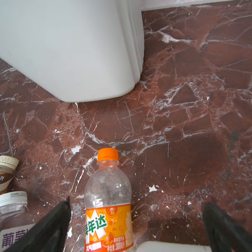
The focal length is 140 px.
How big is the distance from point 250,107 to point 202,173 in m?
0.12

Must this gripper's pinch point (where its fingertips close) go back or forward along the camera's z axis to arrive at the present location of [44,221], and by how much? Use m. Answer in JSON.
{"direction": "back", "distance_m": 0.017}

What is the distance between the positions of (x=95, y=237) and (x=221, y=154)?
0.622 ft

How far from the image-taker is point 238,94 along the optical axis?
0.22 metres

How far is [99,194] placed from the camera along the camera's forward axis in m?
0.17

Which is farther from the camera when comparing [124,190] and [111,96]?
[111,96]

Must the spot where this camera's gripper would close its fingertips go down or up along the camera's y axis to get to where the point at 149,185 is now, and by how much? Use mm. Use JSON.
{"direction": "down", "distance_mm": 33}

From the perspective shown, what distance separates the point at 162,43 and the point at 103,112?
19.2cm

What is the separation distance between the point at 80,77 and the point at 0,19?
0.10m

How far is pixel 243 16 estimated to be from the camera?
0.888ft

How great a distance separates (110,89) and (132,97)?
5.0 centimetres

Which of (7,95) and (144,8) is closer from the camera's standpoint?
(144,8)

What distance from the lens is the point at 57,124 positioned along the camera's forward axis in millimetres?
314

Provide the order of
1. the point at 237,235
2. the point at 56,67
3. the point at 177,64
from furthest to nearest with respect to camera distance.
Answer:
the point at 177,64 → the point at 56,67 → the point at 237,235

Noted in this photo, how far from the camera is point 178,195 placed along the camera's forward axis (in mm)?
193

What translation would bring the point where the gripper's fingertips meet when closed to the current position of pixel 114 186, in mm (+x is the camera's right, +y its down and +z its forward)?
(-19, 18, 81)

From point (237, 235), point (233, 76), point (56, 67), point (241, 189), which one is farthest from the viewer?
point (233, 76)

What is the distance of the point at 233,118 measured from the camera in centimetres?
20.8

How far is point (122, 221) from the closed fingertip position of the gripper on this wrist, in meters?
0.09

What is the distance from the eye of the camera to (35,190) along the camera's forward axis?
0.27 m

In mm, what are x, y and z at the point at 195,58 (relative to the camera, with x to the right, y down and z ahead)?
(135, -122, 269)

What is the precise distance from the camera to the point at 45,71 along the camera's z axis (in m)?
0.22

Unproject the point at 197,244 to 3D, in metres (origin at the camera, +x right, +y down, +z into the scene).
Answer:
(0.088, 0.135, 0.167)

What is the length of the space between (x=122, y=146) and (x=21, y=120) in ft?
0.88

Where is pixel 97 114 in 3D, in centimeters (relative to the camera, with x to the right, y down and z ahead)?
(-5.6, -2.1, 29.1)

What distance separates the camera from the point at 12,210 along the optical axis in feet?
0.73

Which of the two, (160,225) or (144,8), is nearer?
(160,225)
